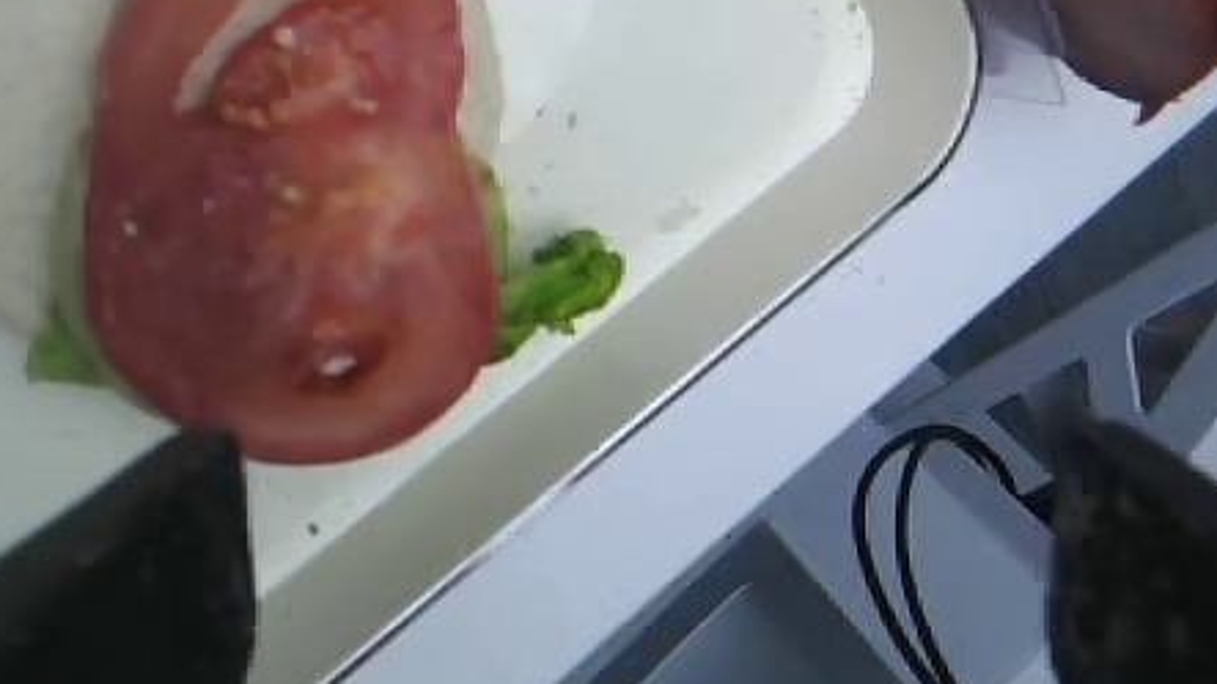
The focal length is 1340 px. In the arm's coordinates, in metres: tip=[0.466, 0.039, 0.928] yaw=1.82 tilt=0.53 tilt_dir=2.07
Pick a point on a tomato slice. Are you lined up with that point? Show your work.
Tomato slice: pixel (284, 177)
Spot straight below the gripper: (297, 236)
Error right in the image ≈ -0.001 m
Error up in the image ≈ 0.009 m
Image right, in the arm's axes = (cos(yaw), sin(yaw)) = (cos(1.82), sin(1.82)) = (-0.247, 0.969)
Image up, in the arm's axes = (-sin(yaw), cos(yaw)) = (-0.969, -0.247)
Move = error right × image right + error up × image up = -0.001 × (-0.247, 0.969) + 0.009 × (-0.969, -0.247) = (-0.008, -0.003) m
Target = tip + move = (0.466, 0.039) + (-0.008, -0.003) = (0.458, 0.036) m
Distance to move = √((-0.008)² + (-0.003)²) = 0.009 m
Lined up (within 0.02 m)? 0.009 < 0.02, so yes
